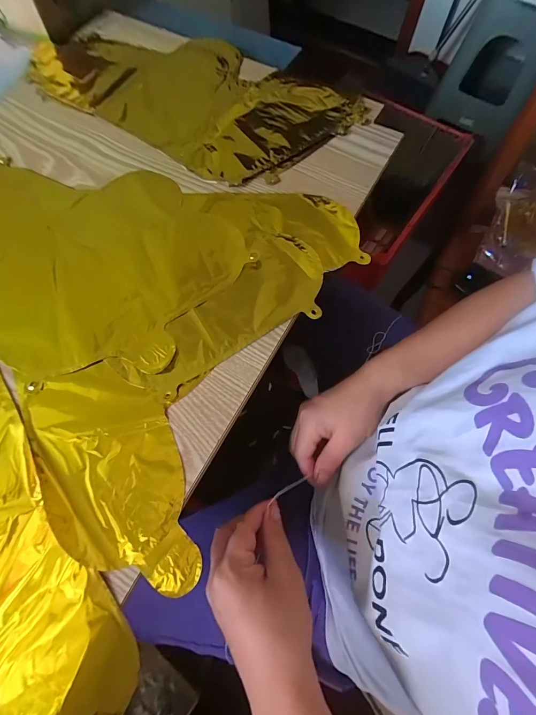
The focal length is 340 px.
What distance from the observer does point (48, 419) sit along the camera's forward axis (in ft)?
0.945

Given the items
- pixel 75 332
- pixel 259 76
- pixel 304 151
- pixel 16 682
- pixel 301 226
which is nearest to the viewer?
pixel 16 682

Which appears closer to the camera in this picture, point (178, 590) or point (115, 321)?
point (178, 590)

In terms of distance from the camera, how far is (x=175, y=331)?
317 millimetres

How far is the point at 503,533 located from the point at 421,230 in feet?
4.094

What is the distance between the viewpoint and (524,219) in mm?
741

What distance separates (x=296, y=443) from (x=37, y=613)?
237mm

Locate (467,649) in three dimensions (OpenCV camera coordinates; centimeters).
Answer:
(9.8, 14.4, 16.7)

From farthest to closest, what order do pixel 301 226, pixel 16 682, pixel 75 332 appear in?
pixel 301 226
pixel 75 332
pixel 16 682

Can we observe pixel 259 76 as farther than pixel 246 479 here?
No

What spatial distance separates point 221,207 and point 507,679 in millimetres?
415

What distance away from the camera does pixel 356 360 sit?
2.168ft

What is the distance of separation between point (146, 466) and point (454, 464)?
0.740 ft

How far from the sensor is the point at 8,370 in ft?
1.004

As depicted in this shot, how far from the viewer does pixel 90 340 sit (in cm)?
31.8

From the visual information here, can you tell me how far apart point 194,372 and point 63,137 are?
36.9 centimetres

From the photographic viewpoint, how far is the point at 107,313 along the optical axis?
1.081 ft

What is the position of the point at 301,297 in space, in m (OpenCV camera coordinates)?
(0.033, -0.058, 0.329)

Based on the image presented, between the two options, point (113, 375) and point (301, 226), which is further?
point (301, 226)

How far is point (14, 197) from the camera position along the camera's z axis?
1.260 ft

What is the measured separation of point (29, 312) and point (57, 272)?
50mm

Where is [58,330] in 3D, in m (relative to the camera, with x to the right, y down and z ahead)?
(-0.199, -0.026, 0.323)

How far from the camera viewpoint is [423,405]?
26.5 cm
